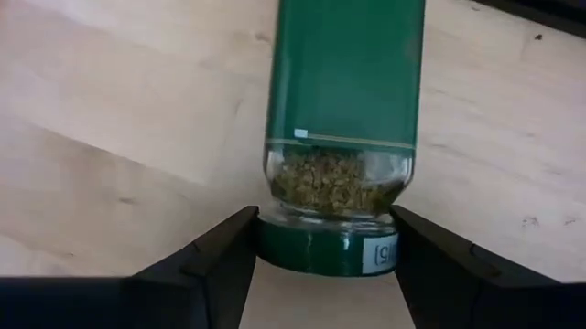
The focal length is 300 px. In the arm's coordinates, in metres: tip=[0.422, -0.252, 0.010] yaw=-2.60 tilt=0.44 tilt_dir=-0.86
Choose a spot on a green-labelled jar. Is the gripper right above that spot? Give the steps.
Green-labelled jar: pixel (343, 137)
Where the gripper would land: (323, 216)
Offset right in the picture ≈ 0.006 m
Offset up in the picture ≈ 0.026 m
Picture right, in the arm's axes = (cos(yaw), sin(yaw)) = (cos(-2.60), sin(-2.60)) = (-0.857, -0.516)
Picture up, in the arm's axes = (-sin(yaw), cos(yaw)) = (0.516, -0.857)
Move = offset right × picture right + offset up × picture up = 0.006 × (-0.857, -0.516) + 0.026 × (0.516, -0.857) = (0.008, -0.025) m
New position = tip + move = (0.422, -0.252) + (0.008, -0.025) = (0.430, -0.277) m
Distance to move = √(0.008² + (-0.025)²) = 0.026 m
Lined up (within 0.02 m)? 0.026 ≥ 0.02, so no
